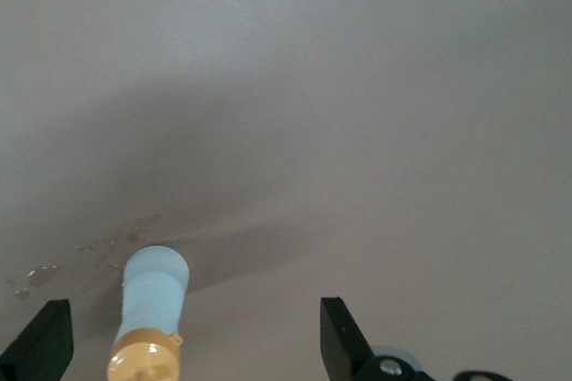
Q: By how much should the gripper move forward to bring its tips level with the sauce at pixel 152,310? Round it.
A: 7 inches
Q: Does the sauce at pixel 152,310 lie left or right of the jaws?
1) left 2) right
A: 1
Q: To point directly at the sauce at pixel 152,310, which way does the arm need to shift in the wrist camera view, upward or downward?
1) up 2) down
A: 2
